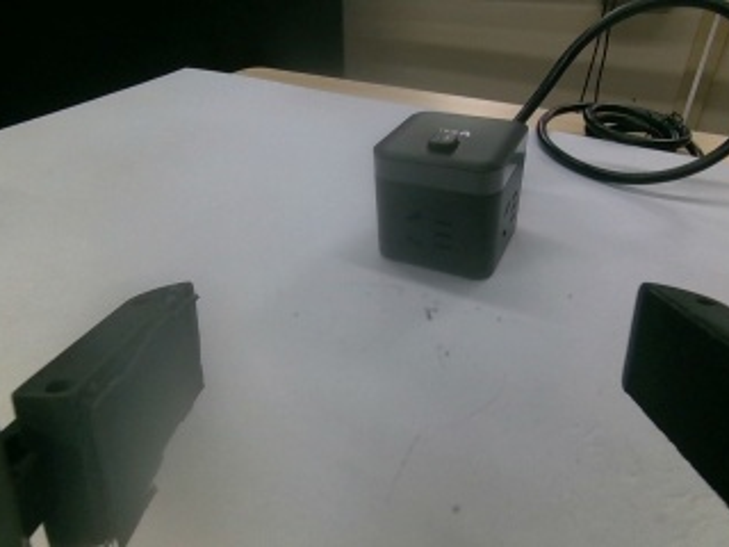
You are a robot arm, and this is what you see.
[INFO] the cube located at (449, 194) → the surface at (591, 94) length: 135.9 centimeters
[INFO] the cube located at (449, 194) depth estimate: 21.0 centimeters
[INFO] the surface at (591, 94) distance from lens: 134.9 centimeters
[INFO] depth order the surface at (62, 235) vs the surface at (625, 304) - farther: The surface at (62, 235)
